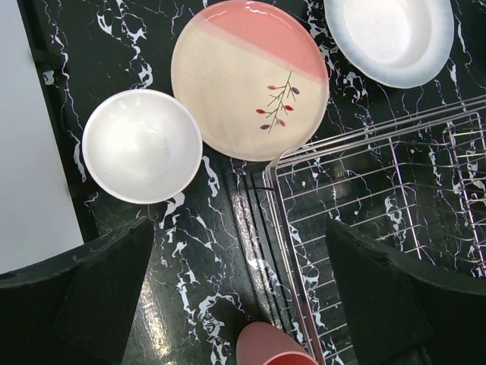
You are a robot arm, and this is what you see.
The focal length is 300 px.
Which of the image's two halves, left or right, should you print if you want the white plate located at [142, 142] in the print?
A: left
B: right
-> A
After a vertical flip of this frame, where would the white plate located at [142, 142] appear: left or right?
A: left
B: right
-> A
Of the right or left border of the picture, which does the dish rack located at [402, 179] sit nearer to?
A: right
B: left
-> A
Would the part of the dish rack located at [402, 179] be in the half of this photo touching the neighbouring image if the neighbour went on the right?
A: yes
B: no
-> A
